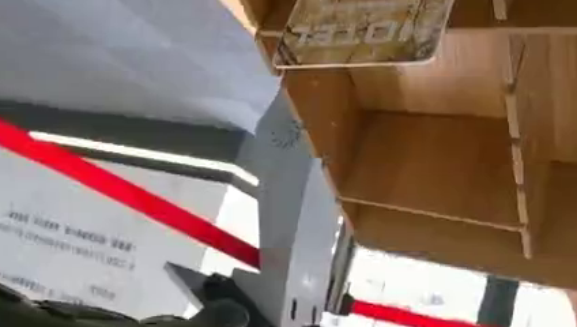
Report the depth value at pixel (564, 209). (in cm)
27.5 centimeters
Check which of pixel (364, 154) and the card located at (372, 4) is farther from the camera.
Pixel (364, 154)
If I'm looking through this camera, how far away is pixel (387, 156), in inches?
12.0 inches
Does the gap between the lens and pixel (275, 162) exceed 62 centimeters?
Yes
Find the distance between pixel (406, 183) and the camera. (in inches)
11.6 inches
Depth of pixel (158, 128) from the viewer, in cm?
363.5 centimeters
